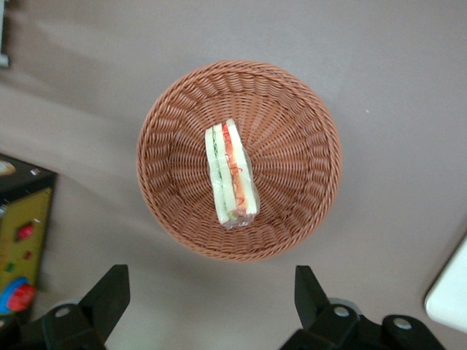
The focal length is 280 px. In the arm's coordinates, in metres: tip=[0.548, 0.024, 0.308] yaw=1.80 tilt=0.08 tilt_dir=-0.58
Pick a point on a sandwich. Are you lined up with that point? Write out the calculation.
Sandwich: pixel (232, 175)
Going straight down, the gripper lands at: (234, 184)
Error right in the image ≈ -0.004 m
Error up in the image ≈ 0.010 m
Image right, in the arm's axes = (cos(yaw), sin(yaw)) = (cos(1.80), sin(1.80)) = (-0.227, 0.974)
Image up, in the arm's axes = (-sin(yaw), cos(yaw)) = (-0.974, -0.227)
Move = error right × image right + error up × image up = -0.004 × (-0.227, 0.974) + 0.010 × (-0.974, -0.227) = (-0.009, -0.006) m
Goal = tip + move = (0.548, 0.024) + (-0.009, -0.006) = (0.539, 0.018) m
Length of the move = √((-0.009)² + (-0.006)²) = 0.011 m
Lined up (within 0.02 m)? 0.011 < 0.02, so yes
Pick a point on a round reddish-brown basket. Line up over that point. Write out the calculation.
Round reddish-brown basket: pixel (168, 131)
Going straight down, the gripper lands at: (234, 184)
Error right in the image ≈ -0.107 m
Error up in the image ≈ 0.063 m
Image right, in the arm's axes = (cos(yaw), sin(yaw)) = (cos(1.80), sin(1.80)) = (-0.227, 0.974)
Image up, in the arm's axes = (-sin(yaw), cos(yaw)) = (-0.974, -0.227)
Move = error right × image right + error up × image up = -0.107 × (-0.227, 0.974) + 0.063 × (-0.974, -0.227) = (-0.037, -0.119) m
Goal = tip + move = (0.548, 0.024) + (-0.037, -0.119) = (0.511, -0.095) m
Length of the move = √((-0.037)² + (-0.119)²) = 0.125 m
Lined up already (within 0.02 m)? 0.125 ≥ 0.02, so no
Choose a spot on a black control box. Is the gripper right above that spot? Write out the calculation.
Black control box: pixel (22, 240)
Going straight down, the gripper lands at: (234, 184)
Error right in the image ≈ -0.336 m
Error up in the image ≈ -0.101 m
Image right, in the arm's axes = (cos(yaw), sin(yaw)) = (cos(1.80), sin(1.80)) = (-0.227, 0.974)
Image up, in the arm's axes = (-sin(yaw), cos(yaw)) = (-0.974, -0.227)
Move = error right × image right + error up × image up = -0.336 × (-0.227, 0.974) + (-0.101) × (-0.974, -0.227) = (0.175, -0.304) m
Goal = tip + move = (0.548, 0.024) + (0.175, -0.304) = (0.723, -0.280) m
Length of the move = √(0.175² + (-0.304)²) = 0.351 m
Lined up (within 0.02 m)? 0.351 ≥ 0.02, so no
